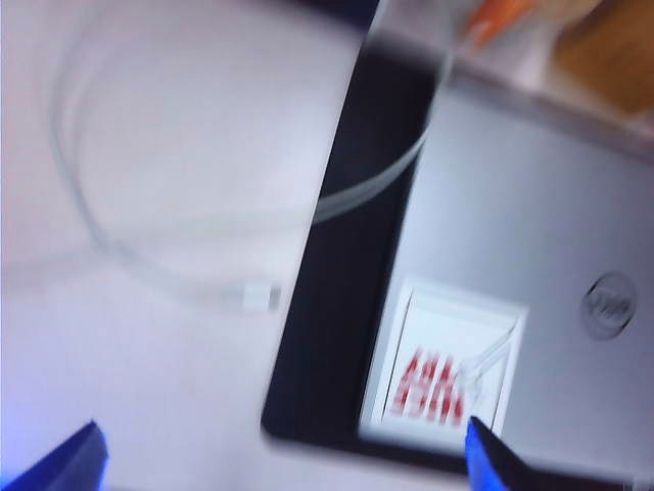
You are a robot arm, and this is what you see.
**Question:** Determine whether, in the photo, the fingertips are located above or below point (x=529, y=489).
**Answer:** above

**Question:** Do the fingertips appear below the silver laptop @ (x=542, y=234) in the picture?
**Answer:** yes

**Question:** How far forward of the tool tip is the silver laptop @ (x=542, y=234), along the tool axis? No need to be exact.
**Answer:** 224 millimetres

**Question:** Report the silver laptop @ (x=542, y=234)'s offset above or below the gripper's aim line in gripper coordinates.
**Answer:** down: 84 millimetres

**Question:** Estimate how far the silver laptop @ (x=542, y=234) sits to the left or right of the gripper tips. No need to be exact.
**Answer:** right: 152 millimetres

